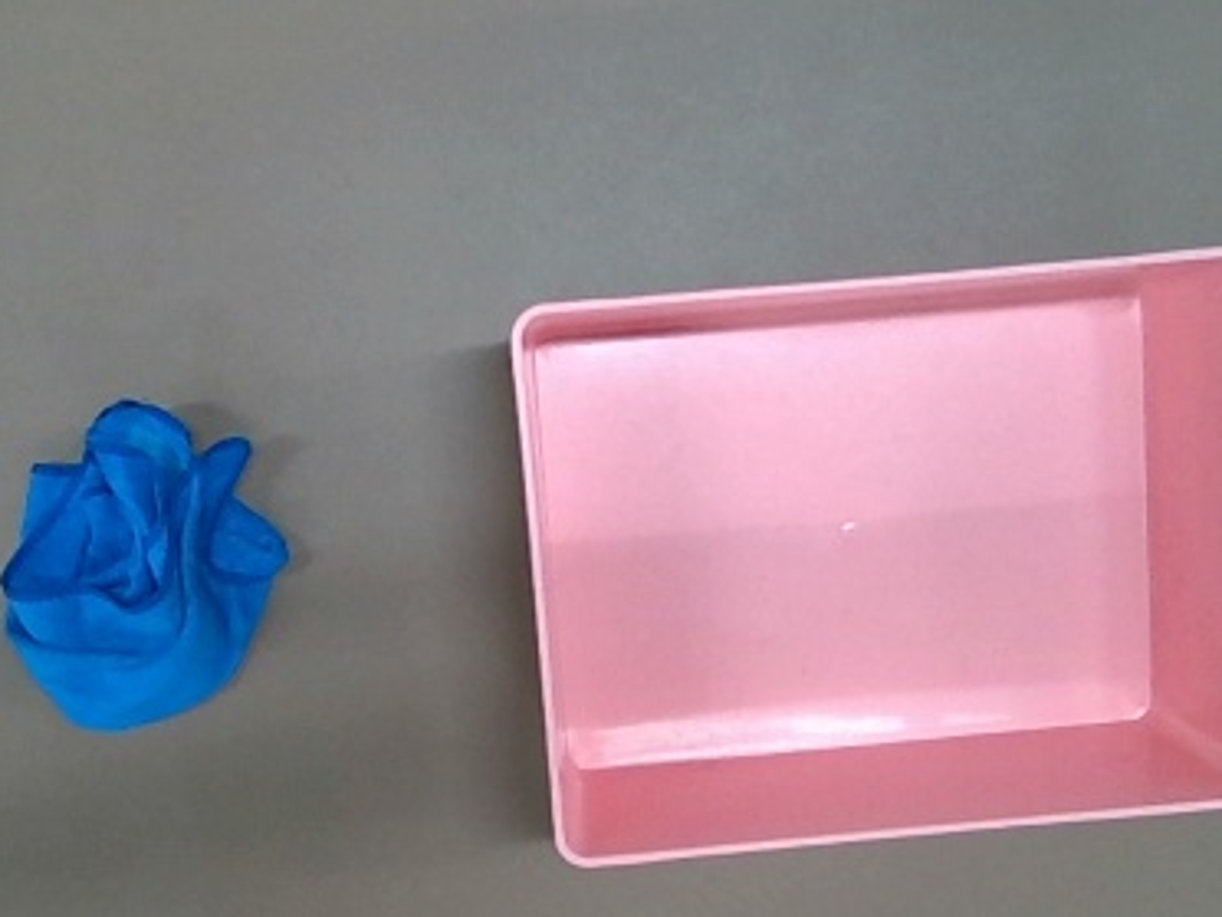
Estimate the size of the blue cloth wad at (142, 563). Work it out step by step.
True size ≈ 15.3 cm
Edge pixels: (85, 724), (190, 433)
Size in the image = √((190 - 85)² + (724 - 433)²) = 309 px
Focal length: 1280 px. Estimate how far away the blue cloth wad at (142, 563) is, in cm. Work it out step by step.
Distance from the camera = focal length · true size / size in the image = 1280 · 15.3 / 309 = 63.4 cm
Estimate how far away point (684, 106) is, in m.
0.598
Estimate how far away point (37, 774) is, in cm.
64.3
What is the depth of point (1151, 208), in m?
0.606
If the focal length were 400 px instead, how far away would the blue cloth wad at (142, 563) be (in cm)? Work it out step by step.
Distance from the camera = focal length · true size / size in the image = 400 · 15.3 / 309 = 19.8 cm
